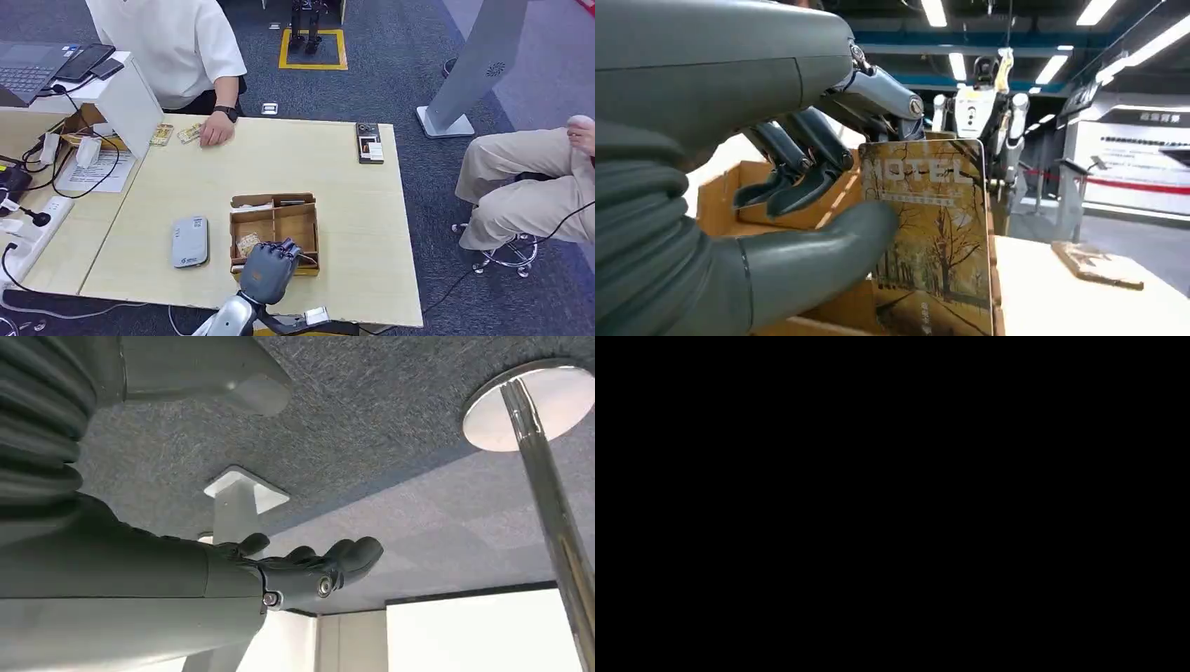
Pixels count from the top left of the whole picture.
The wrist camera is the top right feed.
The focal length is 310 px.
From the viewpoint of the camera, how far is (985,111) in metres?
2.328

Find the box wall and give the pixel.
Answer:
(728, 197)

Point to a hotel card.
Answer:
[931,230]

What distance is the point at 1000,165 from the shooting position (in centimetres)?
240.3

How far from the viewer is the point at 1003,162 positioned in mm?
2382
